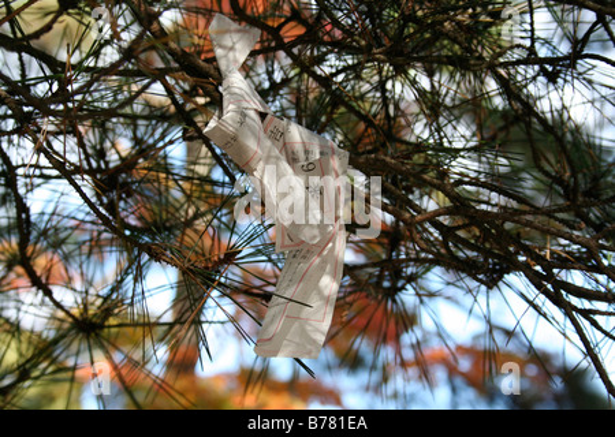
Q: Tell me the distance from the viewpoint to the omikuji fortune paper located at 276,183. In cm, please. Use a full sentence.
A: The omikuji fortune paper located at 276,183 appears at a camera distance of 38.9 centimeters.
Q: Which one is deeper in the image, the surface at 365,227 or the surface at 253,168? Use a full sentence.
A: Measured from the camera, the farther of the surface at 253,168 and the surface at 365,227 is the surface at 365,227.
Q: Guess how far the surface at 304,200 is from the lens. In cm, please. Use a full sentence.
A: Along the camera's viewing axis, the surface at 304,200 is 39.1 centimeters out.
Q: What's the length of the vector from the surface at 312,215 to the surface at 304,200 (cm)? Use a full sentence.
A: The surface at 312,215 and the surface at 304,200 are 0.7 centimeters apart.
